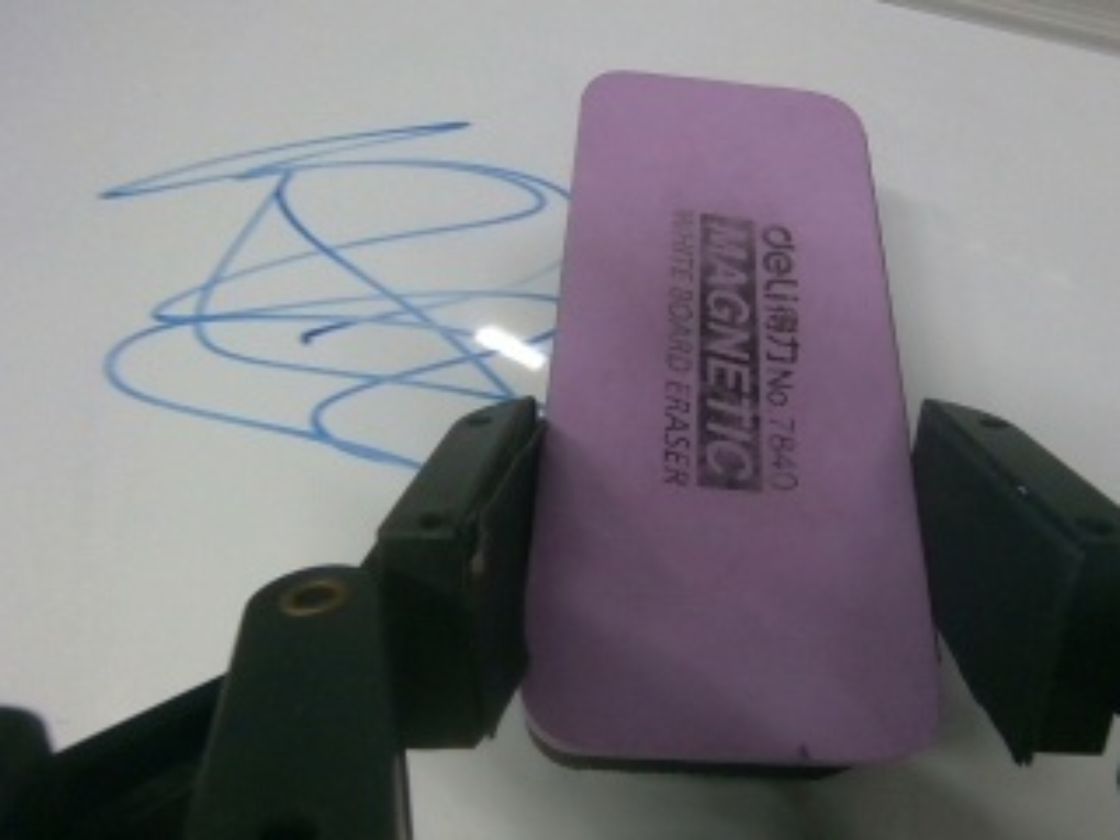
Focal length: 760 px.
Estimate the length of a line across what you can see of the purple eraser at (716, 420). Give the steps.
Real size ≈ 4.5 cm
Opposite edges: (547, 420), (904, 420)
Size in the image = 904 − 547 = 357 px
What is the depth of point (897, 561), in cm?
8.9
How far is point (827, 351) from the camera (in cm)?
10.0
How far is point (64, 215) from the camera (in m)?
0.190
